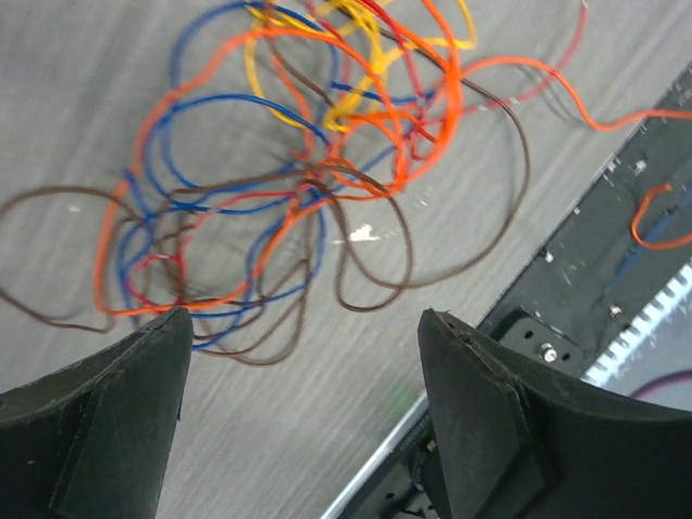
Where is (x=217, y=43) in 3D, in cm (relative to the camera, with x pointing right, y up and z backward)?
(-4.9, 8.3, -17.6)

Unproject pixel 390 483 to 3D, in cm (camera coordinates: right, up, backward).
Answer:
(2.9, -14.8, -30.8)

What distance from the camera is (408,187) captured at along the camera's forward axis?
0.227 m

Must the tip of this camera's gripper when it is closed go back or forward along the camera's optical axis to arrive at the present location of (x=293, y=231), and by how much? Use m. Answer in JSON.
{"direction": "forward", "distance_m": 0.070}

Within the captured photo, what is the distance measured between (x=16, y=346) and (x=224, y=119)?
0.139 m

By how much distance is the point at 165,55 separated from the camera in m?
0.172

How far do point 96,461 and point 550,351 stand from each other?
0.277 metres

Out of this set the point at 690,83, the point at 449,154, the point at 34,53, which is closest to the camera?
the point at 34,53

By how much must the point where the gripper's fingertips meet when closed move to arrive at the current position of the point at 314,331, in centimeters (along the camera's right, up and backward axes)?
(-0.6, -1.9, -9.9)

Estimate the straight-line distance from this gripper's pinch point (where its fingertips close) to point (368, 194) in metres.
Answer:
0.091

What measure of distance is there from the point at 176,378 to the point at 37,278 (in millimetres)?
110

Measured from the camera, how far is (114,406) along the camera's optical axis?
8.6 cm

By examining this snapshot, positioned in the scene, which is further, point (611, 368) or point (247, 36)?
point (611, 368)

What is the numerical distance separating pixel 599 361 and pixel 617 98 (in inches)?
6.97

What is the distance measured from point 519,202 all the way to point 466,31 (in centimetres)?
9.2

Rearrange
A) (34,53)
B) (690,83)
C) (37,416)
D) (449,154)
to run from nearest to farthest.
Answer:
(37,416) → (34,53) → (449,154) → (690,83)

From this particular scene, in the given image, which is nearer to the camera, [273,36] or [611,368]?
[273,36]

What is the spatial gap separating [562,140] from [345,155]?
4.56 inches

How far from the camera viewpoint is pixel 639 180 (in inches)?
10.59

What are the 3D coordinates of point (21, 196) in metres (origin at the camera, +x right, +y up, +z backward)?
(-0.128, 0.025, -0.176)

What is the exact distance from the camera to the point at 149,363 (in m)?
0.105

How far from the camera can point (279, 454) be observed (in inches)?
10.99

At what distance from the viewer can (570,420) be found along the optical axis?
6.6cm

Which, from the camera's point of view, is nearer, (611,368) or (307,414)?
(307,414)

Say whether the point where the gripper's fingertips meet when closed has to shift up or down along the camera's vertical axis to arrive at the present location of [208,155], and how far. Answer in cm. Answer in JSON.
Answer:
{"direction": "up", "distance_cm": 6.2}

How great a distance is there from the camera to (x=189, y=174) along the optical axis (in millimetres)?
193

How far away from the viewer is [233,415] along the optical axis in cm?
25.6
